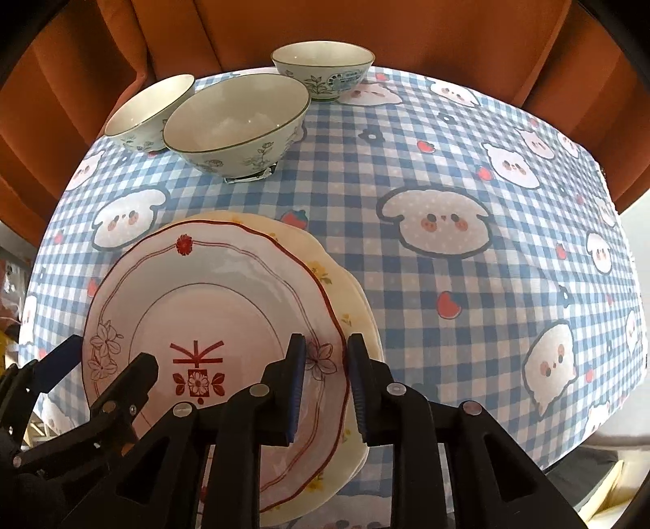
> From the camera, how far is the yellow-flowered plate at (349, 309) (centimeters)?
13.2 centimeters.
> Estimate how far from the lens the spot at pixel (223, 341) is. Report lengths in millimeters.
139 millimeters.
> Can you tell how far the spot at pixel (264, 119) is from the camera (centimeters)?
19.3 centimeters.
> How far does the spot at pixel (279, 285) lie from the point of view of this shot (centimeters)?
13.3 centimeters.
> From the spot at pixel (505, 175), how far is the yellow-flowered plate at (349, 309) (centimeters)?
28.4 centimeters.
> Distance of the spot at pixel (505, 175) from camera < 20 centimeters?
No.
